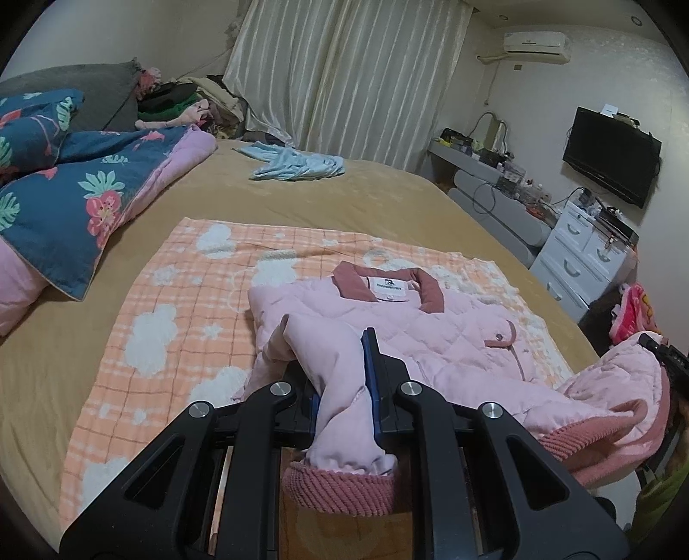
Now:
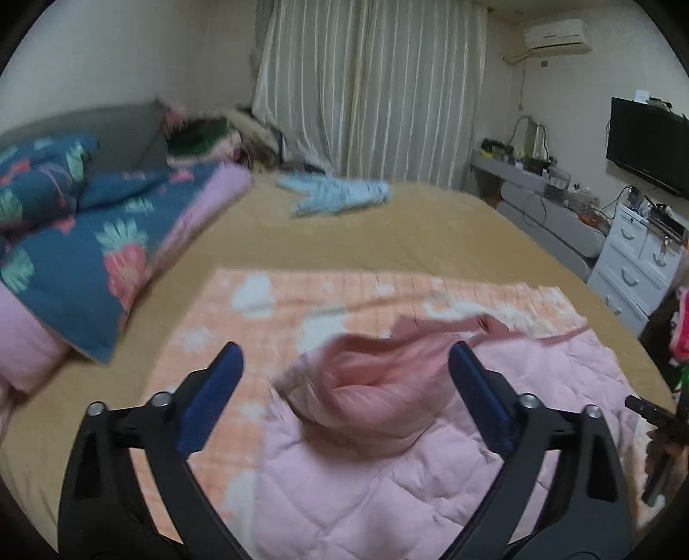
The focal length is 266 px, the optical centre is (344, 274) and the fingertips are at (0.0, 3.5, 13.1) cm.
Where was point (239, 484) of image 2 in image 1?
[199, 390]
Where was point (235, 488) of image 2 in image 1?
[195, 394]
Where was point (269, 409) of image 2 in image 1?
[227, 328]
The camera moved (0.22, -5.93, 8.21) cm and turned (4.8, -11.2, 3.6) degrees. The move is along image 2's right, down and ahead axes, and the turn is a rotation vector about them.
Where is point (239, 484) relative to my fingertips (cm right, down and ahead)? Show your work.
In image 1: (199, 390)
Lens distortion: too large to triangulate
Estimated depth ≈ 22.2 cm
Right of the camera ≈ -12.4 cm
Down from the camera ≈ 24.9 cm
From the fingertips = (right, down, depth) - fingertips = (-12.4, 24.9, 22.2) - (0.0, 3.5, 13.1) = (-12.4, 21.4, 9.1) cm
Between the fingers? no
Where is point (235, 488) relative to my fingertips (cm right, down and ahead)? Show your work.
In image 1: (195, 394)
Lens distortion: too large to triangulate
Estimated depth ≈ 21.5 cm
Right of the camera ≈ -12.8 cm
Down from the camera ≈ 25.1 cm
From the fingertips = (right, down, depth) - fingertips = (-12.8, 25.1, 21.5) - (0.0, 3.5, 13.1) = (-12.8, 21.6, 8.4) cm
Between the fingers? no
